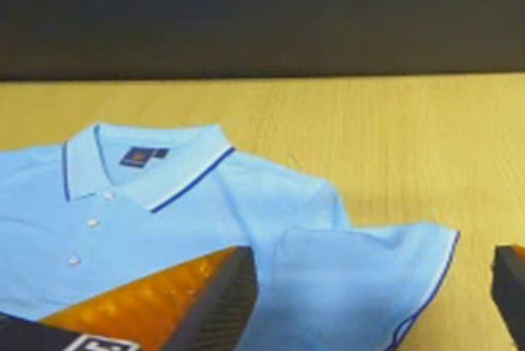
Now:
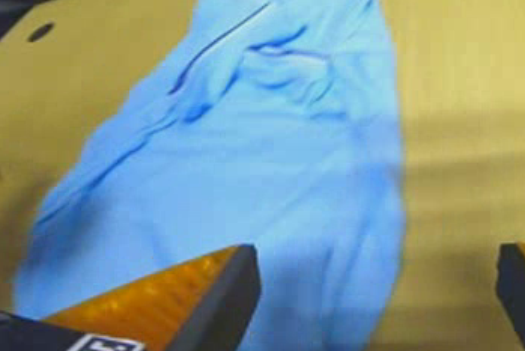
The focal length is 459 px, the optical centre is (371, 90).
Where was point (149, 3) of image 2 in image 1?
[1, 136]
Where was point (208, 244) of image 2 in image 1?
out of view
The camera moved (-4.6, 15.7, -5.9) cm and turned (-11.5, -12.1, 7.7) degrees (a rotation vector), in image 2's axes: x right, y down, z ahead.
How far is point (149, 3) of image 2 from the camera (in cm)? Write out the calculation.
Same point in image 1: (1, 136)
Lens distortion: too large to triangulate
Estimated depth ≈ 54.6 cm
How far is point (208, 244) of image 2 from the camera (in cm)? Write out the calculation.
Same point in image 1: out of view, so can't triangulate
Estimated depth ≈ 24.4 cm
